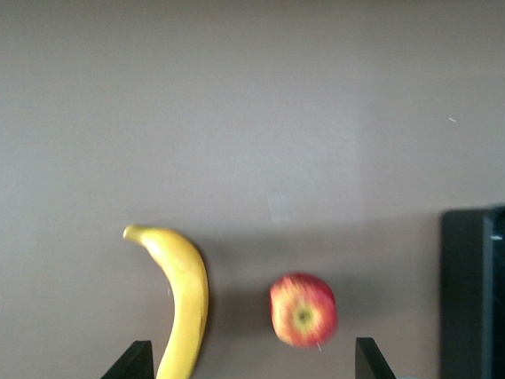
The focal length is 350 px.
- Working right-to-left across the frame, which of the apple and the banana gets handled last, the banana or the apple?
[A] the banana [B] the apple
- A
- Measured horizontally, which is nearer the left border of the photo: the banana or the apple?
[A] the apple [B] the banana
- B
